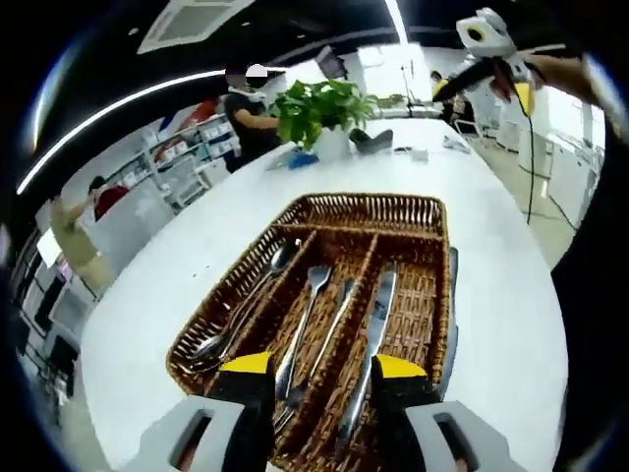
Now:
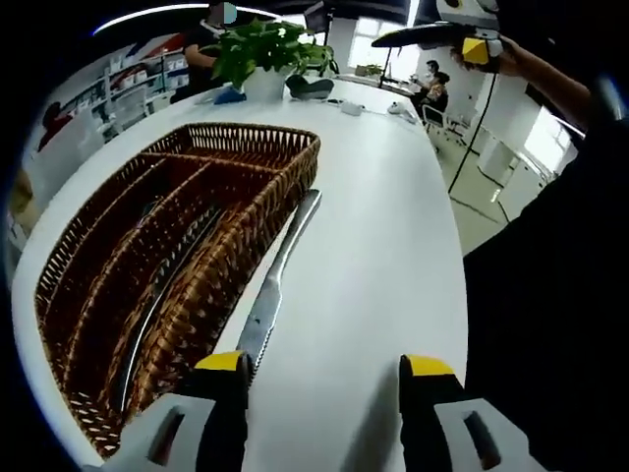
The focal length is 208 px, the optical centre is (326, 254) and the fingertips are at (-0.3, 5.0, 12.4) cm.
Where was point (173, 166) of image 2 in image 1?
[328, 237]
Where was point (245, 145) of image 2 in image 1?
[376, 212]
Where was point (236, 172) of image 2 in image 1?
[403, 241]
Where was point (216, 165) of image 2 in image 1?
[384, 236]
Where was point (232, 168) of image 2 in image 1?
[399, 238]
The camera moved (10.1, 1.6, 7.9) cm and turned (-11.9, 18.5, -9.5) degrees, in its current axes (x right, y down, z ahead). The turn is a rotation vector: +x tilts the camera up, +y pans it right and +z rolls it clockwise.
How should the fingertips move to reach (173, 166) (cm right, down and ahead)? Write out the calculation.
In image 1: (328, 237)
Lens distortion: too large to triangulate
Depth ~ 17.8 cm
Right of the camera ~ -18.0 cm
Down from the camera ~ -10.3 cm
From the fingertips = (right, down, depth) - fingertips = (-18.0, -10.3, 17.8) - (-0.3, 5.0, 12.4) = (-17.7, -15.3, 5.4) cm
Between the fingers? no
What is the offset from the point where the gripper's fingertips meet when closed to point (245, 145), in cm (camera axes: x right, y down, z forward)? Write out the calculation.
In image 1: (376, 212)
Lens distortion: too large to triangulate
Depth ~ 24.3 cm
Right of the camera ~ -11.3 cm
Down from the camera ~ -15.2 cm
From the fingertips = (right, down, depth) - fingertips = (-11.3, -15.2, 24.3) - (-0.3, 5.0, 12.4) = (-11.0, -20.2, 11.9) cm
Between the fingers? no
